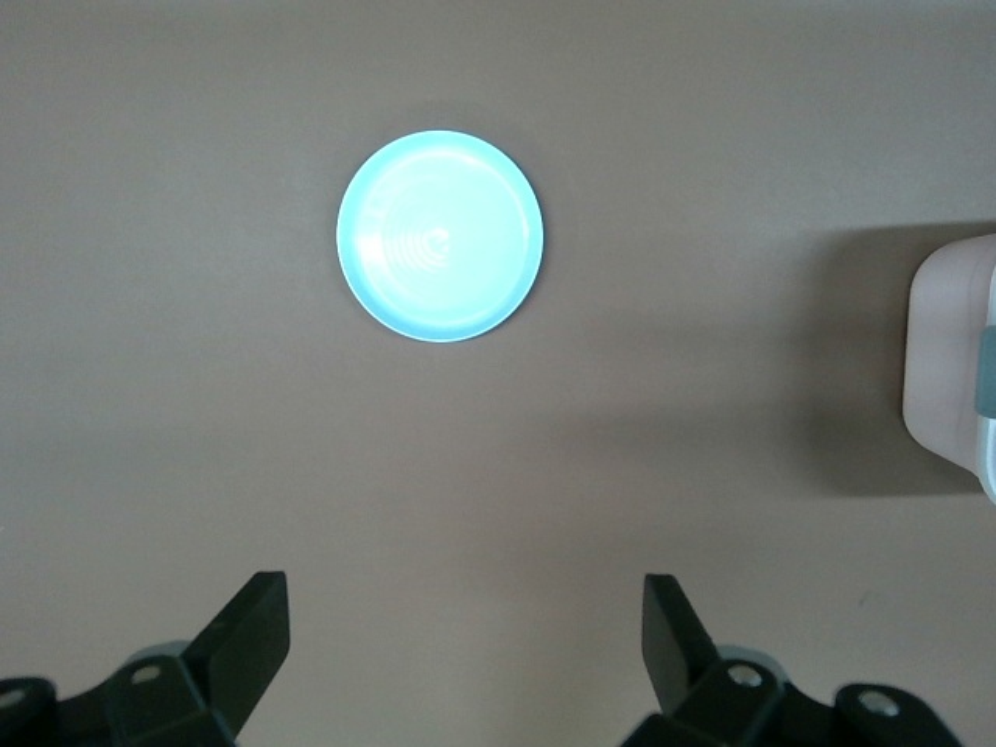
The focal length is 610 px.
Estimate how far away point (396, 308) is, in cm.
56.2
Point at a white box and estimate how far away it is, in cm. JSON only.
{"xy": [953, 358], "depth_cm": 47.5}
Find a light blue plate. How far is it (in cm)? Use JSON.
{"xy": [442, 237], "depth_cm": 55.4}
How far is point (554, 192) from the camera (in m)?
0.55
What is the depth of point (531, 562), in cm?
60.5
